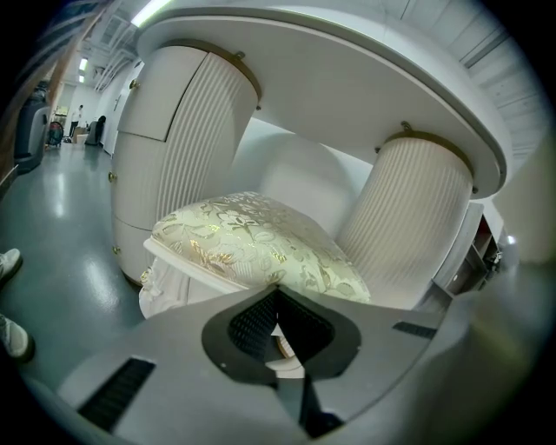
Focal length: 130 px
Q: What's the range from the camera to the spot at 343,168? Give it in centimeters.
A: 57.1 cm
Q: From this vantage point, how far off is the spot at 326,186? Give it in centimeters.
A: 58.9 cm
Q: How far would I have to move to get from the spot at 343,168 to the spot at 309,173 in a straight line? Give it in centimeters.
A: 17.4 cm
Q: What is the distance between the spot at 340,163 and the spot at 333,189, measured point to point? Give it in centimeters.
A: 13.1 cm
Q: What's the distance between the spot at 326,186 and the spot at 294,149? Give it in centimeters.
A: 22.7 cm
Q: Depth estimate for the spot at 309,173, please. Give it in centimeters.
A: 57.8 cm
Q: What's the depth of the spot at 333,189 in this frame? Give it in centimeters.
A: 59.0 cm
